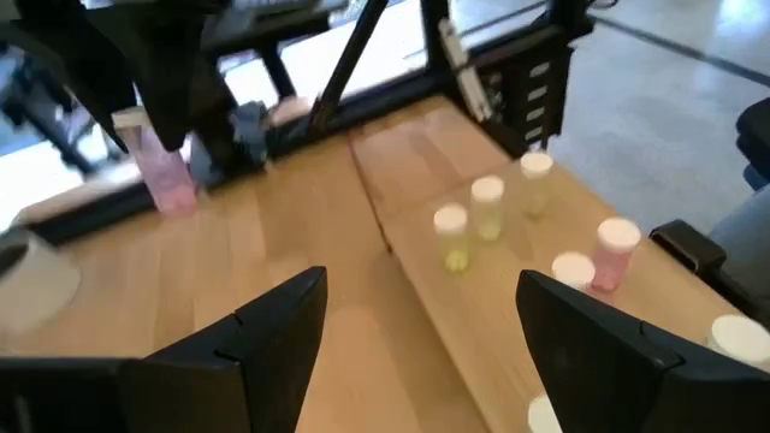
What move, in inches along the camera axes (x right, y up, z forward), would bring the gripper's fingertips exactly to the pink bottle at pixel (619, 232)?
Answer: [5.9, 0.4, 6.3]
